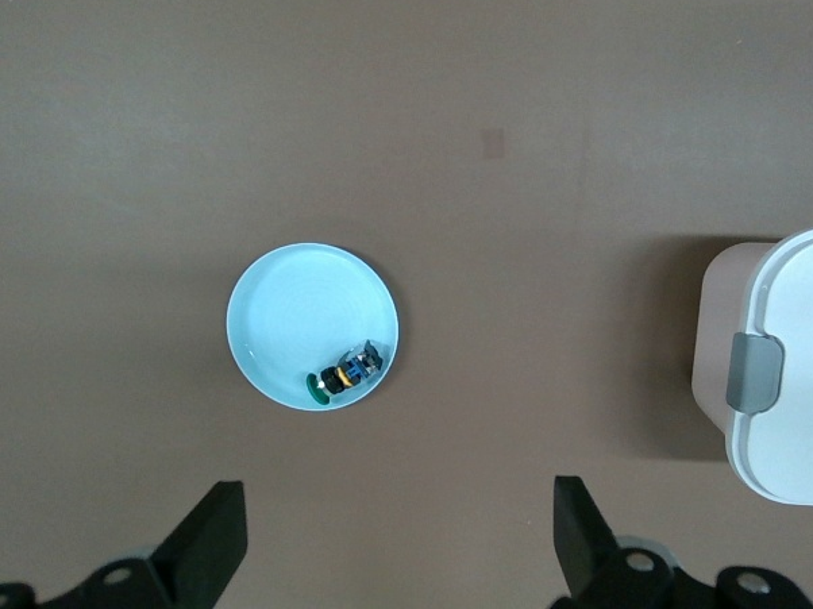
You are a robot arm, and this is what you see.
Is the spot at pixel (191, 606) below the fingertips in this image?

Yes.

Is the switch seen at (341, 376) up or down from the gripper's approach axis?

Move the gripper down.

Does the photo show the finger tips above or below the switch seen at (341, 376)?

In the photo, the finger tips are below the switch seen at (341, 376).

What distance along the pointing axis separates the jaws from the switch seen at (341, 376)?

37.9 centimeters along the approach axis.

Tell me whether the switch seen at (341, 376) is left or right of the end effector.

Left, that's it.

